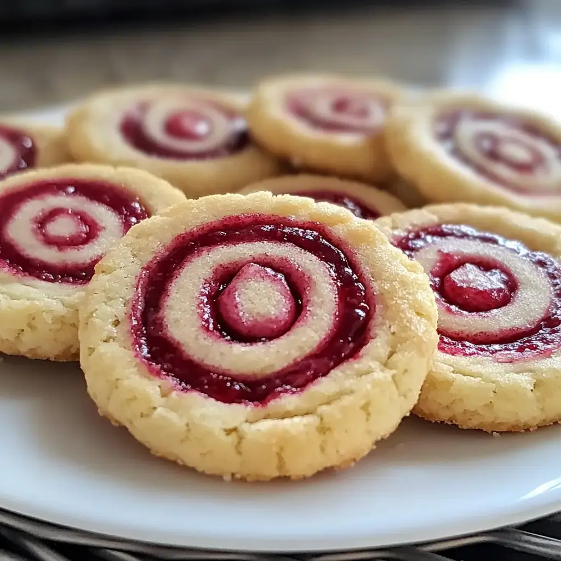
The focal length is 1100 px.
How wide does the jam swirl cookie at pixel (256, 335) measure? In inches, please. ~2.5 inches
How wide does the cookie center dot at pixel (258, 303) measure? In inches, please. ~0.5 inches
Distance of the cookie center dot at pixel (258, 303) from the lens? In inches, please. ~7.9 inches
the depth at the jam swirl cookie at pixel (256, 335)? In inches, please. ~7.8 inches
